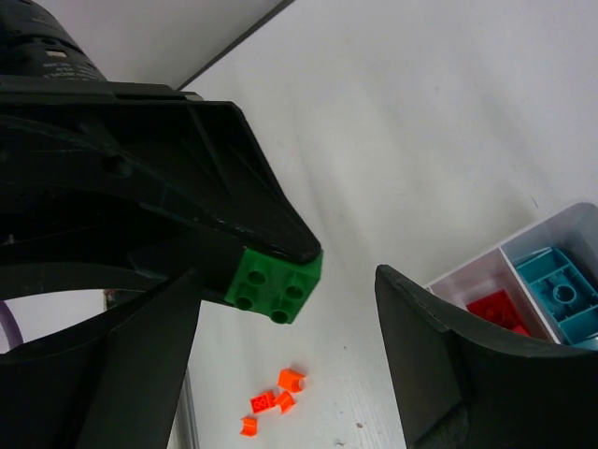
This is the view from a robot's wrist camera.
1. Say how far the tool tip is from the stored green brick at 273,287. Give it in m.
0.009
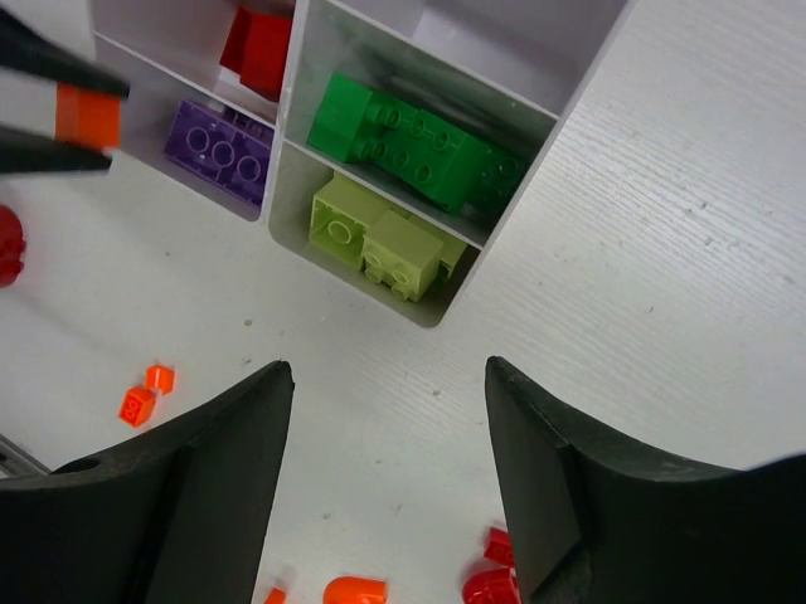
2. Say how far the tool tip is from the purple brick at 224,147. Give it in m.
0.171
